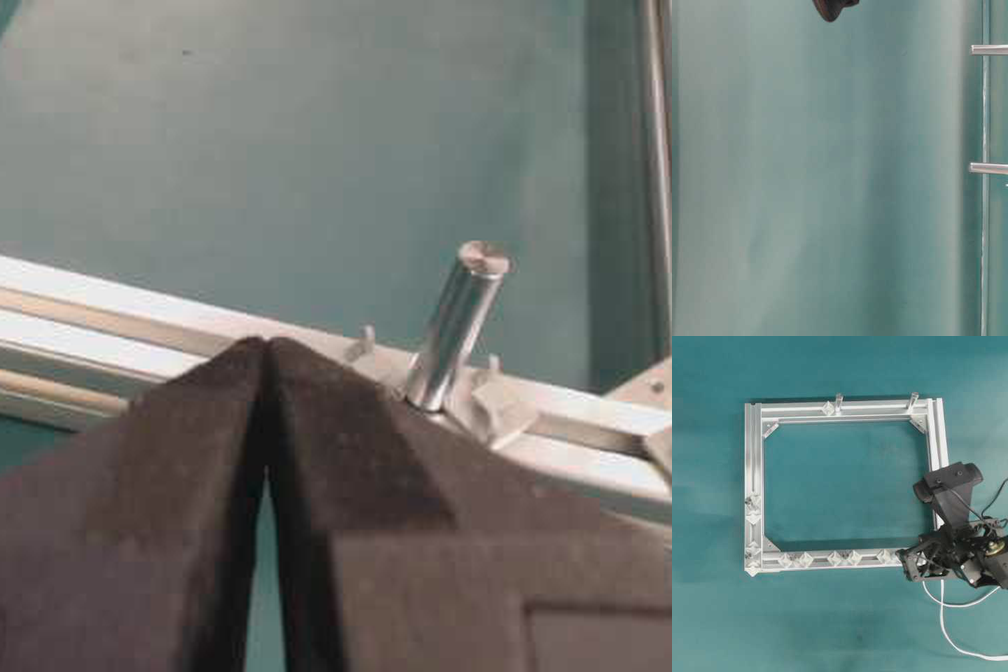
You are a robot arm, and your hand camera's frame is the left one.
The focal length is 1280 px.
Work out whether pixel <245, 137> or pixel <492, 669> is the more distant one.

pixel <245, 137>

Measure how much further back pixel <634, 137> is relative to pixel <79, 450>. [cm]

38.0

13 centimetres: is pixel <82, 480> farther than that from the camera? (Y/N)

N

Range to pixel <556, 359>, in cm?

39.8

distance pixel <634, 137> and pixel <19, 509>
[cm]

42.5

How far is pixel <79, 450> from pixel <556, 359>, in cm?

30.8

